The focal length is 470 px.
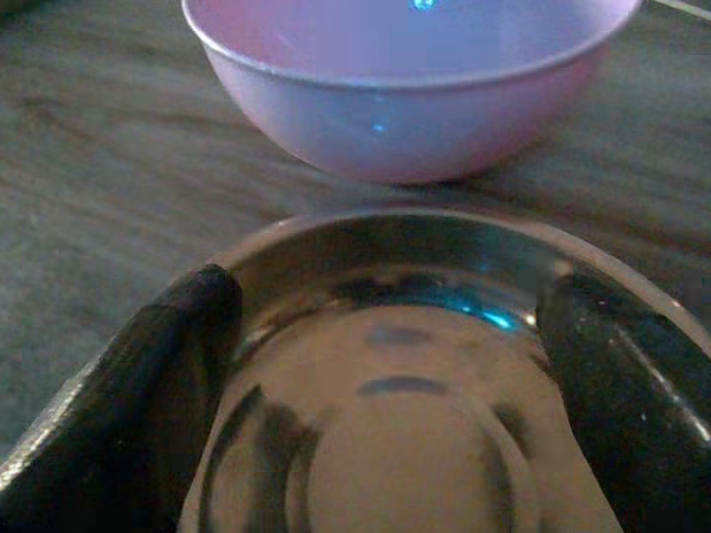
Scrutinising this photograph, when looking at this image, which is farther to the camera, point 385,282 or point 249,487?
point 385,282

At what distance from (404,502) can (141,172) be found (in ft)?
0.523

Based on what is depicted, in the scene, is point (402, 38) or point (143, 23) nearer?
point (402, 38)

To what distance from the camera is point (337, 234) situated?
13.3cm

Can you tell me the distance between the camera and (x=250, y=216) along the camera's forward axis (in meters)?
0.167

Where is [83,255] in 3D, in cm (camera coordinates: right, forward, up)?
(-9.6, 16.3, 0.4)

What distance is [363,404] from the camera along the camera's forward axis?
0.118 meters

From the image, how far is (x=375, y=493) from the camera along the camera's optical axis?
10.7cm

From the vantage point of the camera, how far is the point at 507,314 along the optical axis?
12.8 centimetres

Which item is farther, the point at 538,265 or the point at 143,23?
the point at 143,23

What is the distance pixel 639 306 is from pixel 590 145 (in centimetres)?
12.0

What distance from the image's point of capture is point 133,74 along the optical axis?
245 millimetres

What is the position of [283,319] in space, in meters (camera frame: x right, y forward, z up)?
(-0.021, 0.132, -0.015)

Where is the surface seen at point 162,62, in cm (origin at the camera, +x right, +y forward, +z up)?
(-10.5, 25.0, 11.1)

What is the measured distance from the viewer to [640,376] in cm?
6.6

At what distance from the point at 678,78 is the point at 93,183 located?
0.250 metres

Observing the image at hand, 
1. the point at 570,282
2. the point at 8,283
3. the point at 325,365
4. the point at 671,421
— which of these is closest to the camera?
the point at 671,421

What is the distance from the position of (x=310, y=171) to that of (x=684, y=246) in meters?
0.128

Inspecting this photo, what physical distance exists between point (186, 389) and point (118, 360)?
1.1 cm

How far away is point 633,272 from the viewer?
0.129m

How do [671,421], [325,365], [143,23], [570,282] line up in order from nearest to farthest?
[671,421] → [570,282] → [325,365] → [143,23]

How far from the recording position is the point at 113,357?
0.063 metres

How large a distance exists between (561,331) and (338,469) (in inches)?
2.37
